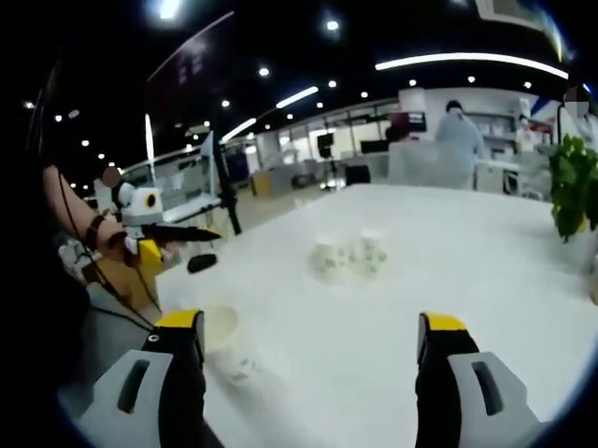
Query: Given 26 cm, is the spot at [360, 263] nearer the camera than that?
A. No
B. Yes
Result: A
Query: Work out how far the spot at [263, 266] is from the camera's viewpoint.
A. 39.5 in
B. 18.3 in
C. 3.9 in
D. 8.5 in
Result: B
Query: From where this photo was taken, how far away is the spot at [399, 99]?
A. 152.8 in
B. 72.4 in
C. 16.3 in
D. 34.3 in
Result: A
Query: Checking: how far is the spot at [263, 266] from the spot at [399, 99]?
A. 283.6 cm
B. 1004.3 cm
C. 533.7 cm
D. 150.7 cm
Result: C
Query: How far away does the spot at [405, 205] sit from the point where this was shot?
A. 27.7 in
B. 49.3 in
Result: A
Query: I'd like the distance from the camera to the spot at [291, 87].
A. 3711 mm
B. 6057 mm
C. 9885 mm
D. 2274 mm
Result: A
